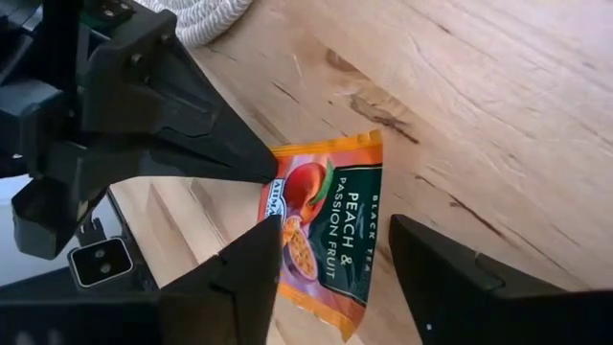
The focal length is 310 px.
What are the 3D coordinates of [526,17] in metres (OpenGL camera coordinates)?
(0.053, 0.038, -0.076)

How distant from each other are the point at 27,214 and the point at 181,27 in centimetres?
12.2

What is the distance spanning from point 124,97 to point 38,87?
0.023m

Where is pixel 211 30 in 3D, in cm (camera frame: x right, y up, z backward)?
(-5.1, 7.4, -16.0)

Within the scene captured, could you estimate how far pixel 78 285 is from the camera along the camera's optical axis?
26.9 cm

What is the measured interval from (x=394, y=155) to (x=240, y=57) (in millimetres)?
95

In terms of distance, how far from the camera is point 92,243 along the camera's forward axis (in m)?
0.303

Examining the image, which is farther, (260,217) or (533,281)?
(260,217)

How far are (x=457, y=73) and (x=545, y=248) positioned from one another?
5.3cm

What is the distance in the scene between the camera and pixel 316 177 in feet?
0.412

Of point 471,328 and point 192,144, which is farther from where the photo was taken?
point 192,144

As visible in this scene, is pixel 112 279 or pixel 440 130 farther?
pixel 112 279

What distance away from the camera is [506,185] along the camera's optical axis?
84 millimetres

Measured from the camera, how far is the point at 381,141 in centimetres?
10.8

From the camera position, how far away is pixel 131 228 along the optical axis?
0.320 metres

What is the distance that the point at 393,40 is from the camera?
0.327ft

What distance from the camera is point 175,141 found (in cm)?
12.7

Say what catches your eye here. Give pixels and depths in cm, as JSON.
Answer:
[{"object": "sachet", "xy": [326, 230], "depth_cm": 12.0}]
